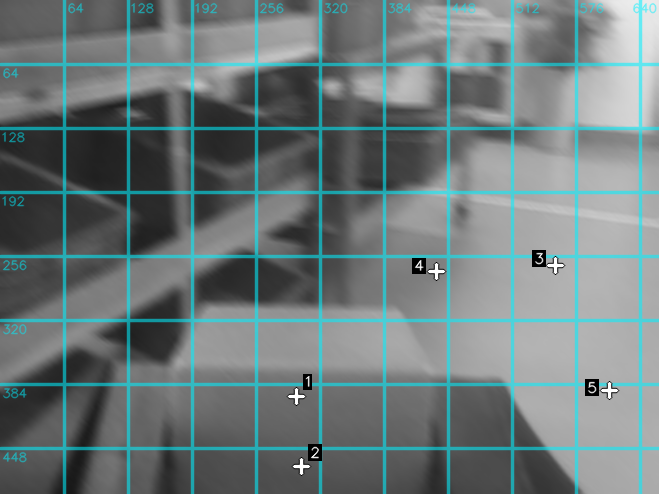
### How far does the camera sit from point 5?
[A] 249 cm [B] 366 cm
[A]

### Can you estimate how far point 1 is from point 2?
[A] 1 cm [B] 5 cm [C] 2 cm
[A]

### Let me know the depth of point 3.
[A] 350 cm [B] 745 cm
[A]

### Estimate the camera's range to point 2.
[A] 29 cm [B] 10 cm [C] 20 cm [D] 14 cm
[B]

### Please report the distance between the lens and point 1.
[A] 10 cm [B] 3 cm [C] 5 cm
[A]

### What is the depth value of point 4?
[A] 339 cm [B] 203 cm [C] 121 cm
[A]

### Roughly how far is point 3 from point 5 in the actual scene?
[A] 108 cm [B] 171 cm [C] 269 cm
[A]

